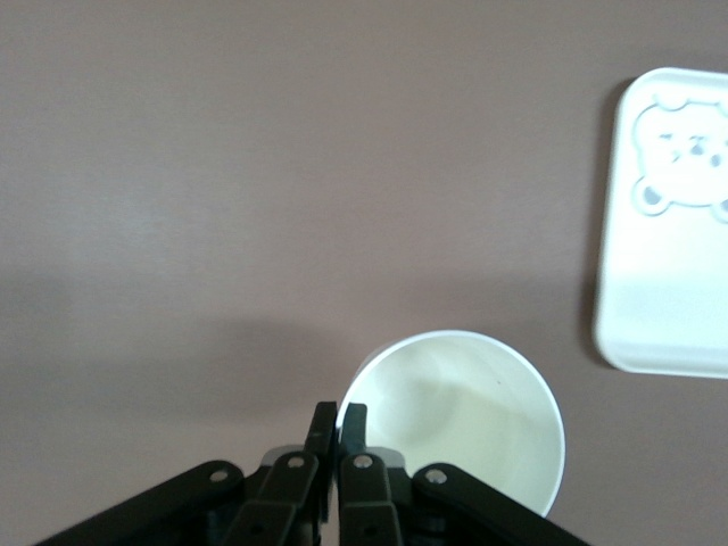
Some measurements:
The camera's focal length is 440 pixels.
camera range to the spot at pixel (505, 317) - 32.9cm
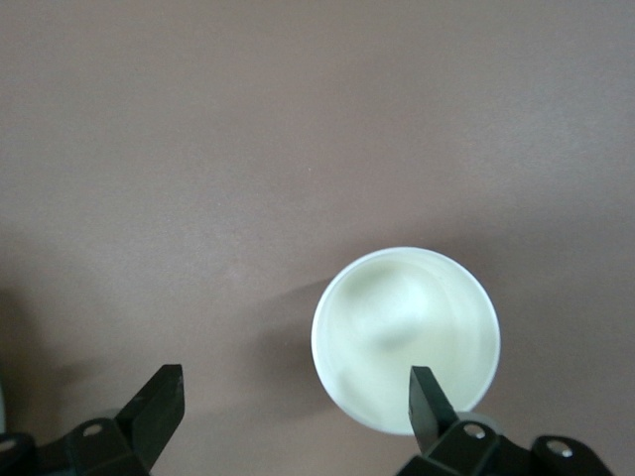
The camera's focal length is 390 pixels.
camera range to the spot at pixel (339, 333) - 21.9cm
